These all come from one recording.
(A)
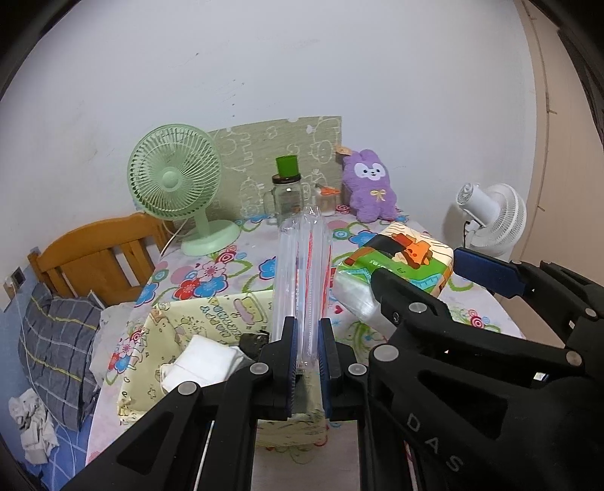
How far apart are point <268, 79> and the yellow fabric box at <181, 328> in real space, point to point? 24.5 in
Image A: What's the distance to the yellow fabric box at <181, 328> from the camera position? 10.5 in
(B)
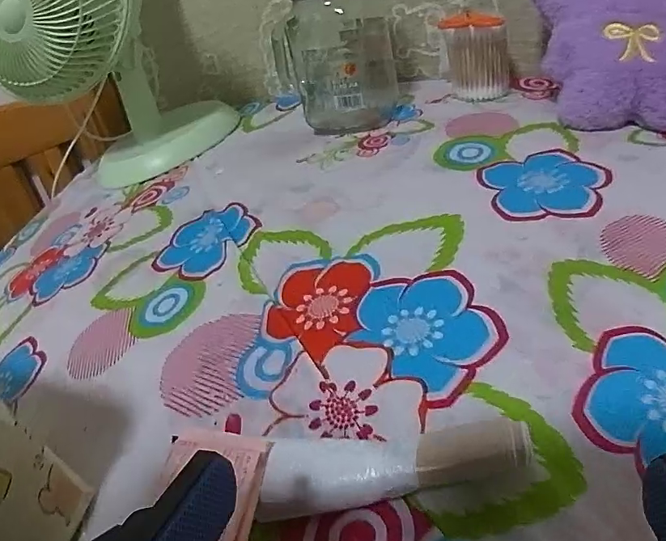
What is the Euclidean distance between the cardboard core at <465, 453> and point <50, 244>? 16.7 in
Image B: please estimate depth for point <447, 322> 8.2 in
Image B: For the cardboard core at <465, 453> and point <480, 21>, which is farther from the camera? Point <480, 21>
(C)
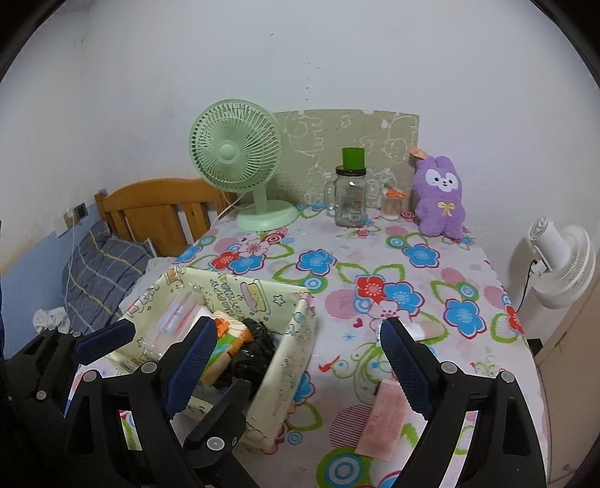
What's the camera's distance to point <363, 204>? 20.1 in
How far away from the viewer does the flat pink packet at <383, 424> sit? 7.0 in
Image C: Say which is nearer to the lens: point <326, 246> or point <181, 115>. Point <326, 246>
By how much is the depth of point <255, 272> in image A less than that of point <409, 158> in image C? 2.9 in
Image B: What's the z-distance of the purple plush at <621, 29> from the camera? 11.4 in
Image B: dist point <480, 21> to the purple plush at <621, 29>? 4.3 in
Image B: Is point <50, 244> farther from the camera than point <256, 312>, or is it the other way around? Point <50, 244>
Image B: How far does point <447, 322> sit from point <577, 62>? 9.6 in
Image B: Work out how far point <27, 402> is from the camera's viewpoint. 9.7 in
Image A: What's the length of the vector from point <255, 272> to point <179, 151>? 11.4 in
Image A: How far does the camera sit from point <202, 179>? 16.3 in
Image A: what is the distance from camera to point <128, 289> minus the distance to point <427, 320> 25.9 in
